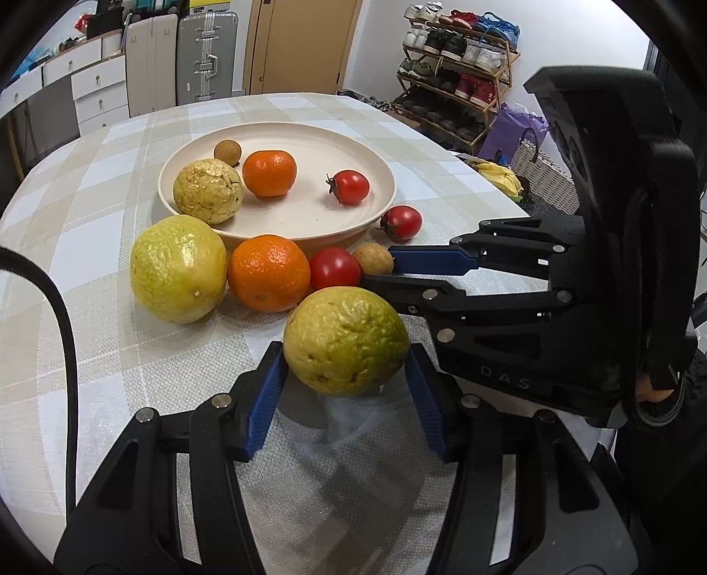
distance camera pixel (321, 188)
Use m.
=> I'd estimate 0.269 m.
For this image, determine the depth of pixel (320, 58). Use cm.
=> Somewhere near 254.5 cm.
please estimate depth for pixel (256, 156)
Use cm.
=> It's roughly 21.8 cm from the lens.
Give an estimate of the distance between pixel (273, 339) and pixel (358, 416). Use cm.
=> About 7.0 cm.
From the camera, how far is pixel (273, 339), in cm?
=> That's 16.2 cm.
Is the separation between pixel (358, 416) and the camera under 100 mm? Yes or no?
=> no
